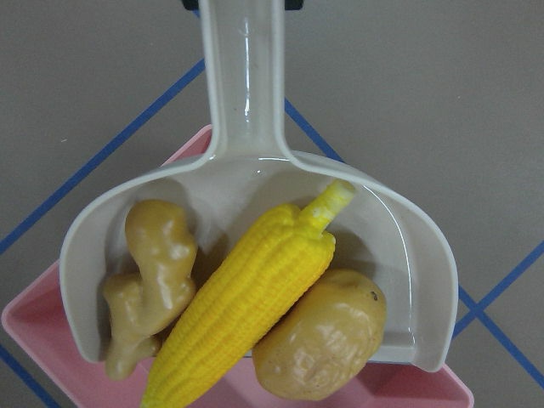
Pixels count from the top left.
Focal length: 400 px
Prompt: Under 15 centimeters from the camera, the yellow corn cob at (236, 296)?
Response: no

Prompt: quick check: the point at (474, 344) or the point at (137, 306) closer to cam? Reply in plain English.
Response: I'd say the point at (137, 306).

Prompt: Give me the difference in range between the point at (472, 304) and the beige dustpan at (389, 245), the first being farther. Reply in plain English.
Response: That's about 19.6 centimeters.

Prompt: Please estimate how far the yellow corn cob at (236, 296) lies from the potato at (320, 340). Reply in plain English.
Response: roughly 4.9 centimeters

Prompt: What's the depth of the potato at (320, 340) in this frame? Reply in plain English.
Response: Maybe 20.4 centimeters.

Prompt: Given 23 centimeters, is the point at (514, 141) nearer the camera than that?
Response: no

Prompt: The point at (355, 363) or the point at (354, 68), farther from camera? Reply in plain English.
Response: The point at (354, 68), it's more distant.

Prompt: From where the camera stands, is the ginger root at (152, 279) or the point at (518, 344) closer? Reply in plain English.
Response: The ginger root at (152, 279) is nearer the lens.

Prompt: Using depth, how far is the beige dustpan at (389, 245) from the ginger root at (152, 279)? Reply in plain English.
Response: They're about 13.5 centimeters apart.

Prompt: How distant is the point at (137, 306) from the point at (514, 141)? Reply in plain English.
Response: Roughly 41.2 centimeters.

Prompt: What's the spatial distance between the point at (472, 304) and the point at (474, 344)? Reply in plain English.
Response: 4.2 centimeters or so.

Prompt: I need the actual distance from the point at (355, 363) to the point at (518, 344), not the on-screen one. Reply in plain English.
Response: My estimate is 31.4 centimeters.

